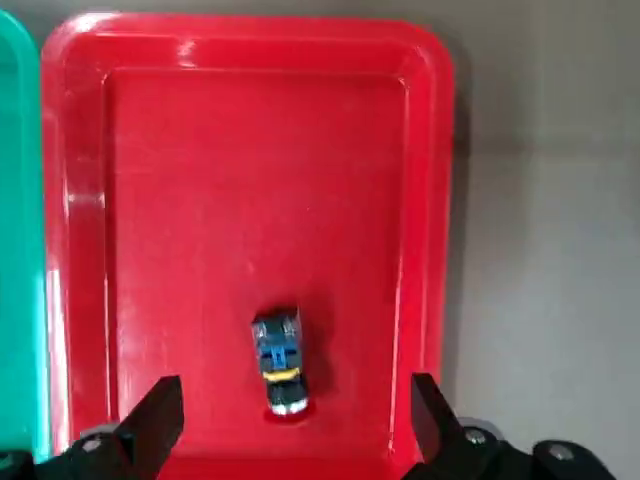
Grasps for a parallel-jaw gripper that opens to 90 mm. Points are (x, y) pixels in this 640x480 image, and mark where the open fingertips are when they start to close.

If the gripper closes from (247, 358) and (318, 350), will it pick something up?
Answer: Yes

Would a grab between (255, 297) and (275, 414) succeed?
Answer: Yes

